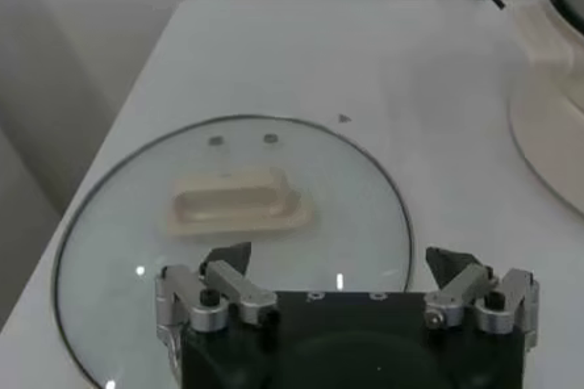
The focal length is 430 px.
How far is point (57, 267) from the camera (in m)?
0.334
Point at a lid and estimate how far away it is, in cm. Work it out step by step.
Location: (257, 179)
Edge pixels: (54, 309), (383, 171)
Size in pixels = sqrt((383 - 54)^2 + (309 - 171)^2) = 357 px
Actual size ≈ 28.6 cm
Distance from the camera = focal length * actual size / size in pixels = 430 * 28.6 / 357 = 34.4 cm
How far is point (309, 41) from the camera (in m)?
0.566
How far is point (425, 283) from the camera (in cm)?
32.8
